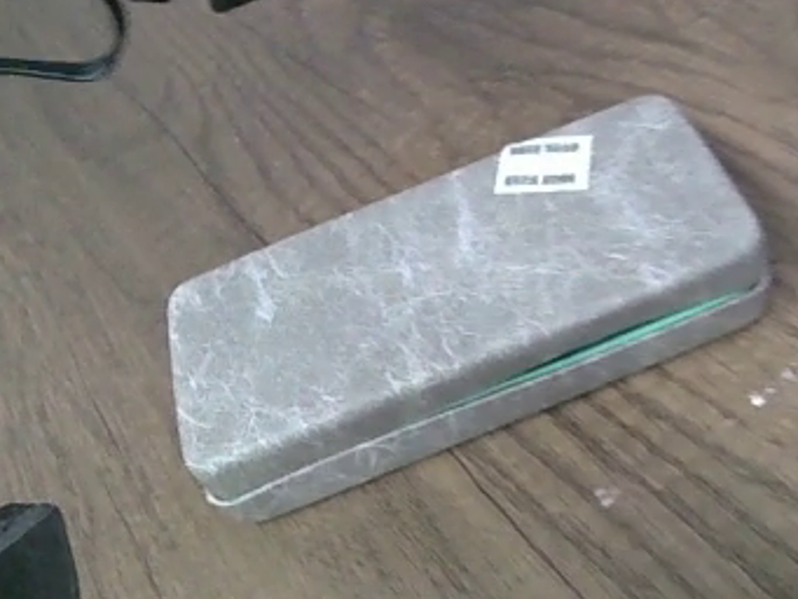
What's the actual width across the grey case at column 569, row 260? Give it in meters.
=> 0.072 m, roughly.
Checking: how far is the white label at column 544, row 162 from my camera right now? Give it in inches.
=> Depth: 10.3 in.
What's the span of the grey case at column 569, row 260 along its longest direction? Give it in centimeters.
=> Looks like 15.8 cm.
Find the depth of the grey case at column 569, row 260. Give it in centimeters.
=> It's 23.8 cm away.
